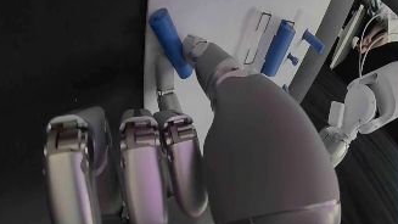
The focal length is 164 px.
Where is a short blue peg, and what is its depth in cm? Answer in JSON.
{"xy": [170, 40], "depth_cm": 11.5}
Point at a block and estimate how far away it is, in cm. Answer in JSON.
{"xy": [278, 49], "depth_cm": 19.2}
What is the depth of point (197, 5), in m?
0.124
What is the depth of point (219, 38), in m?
0.161
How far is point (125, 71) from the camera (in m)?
0.118
